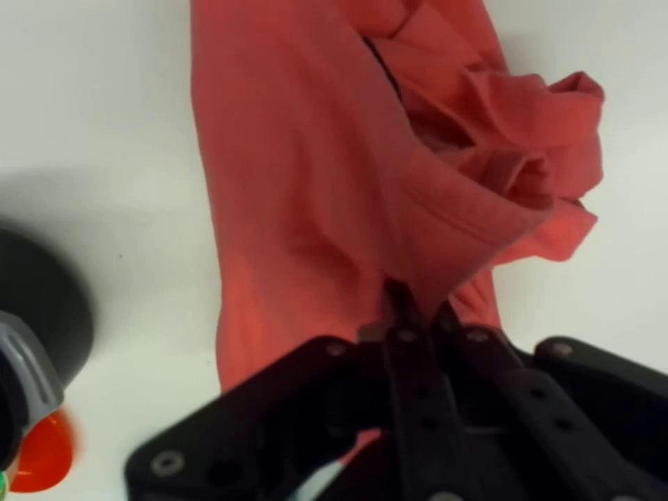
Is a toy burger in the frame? no
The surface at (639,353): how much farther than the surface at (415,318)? 15.7 centimeters
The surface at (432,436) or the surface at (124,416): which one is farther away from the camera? the surface at (124,416)
